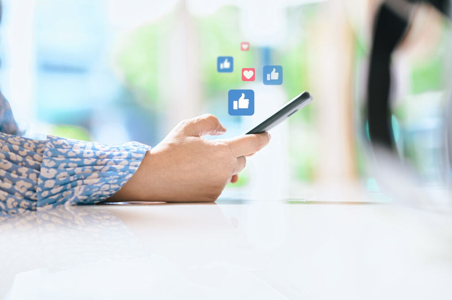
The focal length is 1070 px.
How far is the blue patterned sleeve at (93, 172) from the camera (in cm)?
113.5
